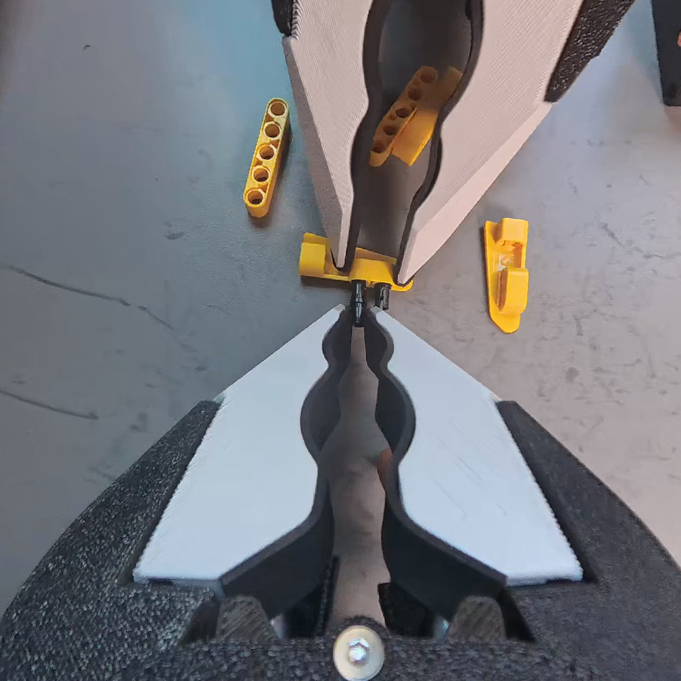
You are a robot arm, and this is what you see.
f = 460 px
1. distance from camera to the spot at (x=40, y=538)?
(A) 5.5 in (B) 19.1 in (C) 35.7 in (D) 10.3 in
(A)
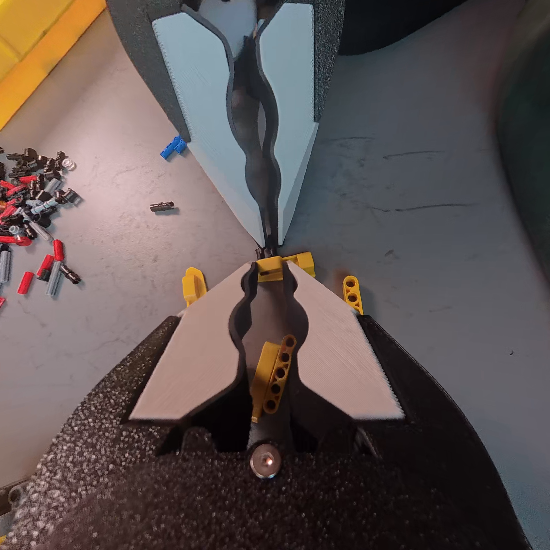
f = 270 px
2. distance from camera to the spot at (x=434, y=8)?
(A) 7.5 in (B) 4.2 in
(A)
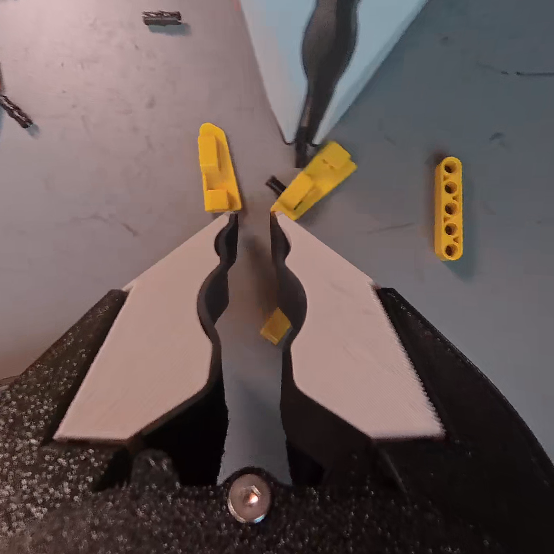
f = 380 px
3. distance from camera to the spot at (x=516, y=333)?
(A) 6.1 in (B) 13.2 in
(A)
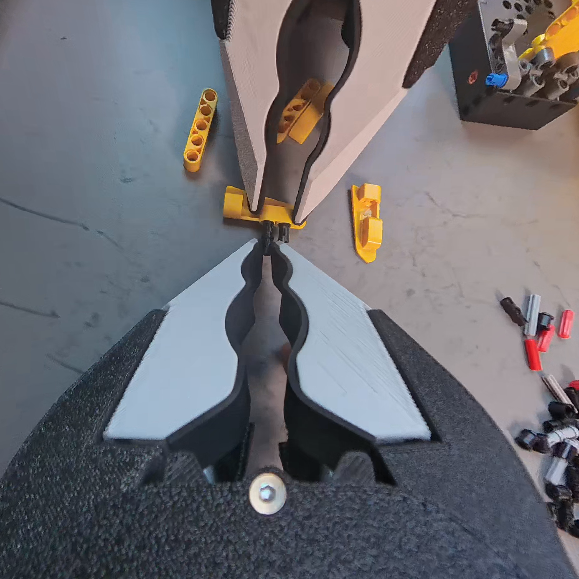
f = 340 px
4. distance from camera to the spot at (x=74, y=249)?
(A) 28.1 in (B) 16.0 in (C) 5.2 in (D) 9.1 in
(C)
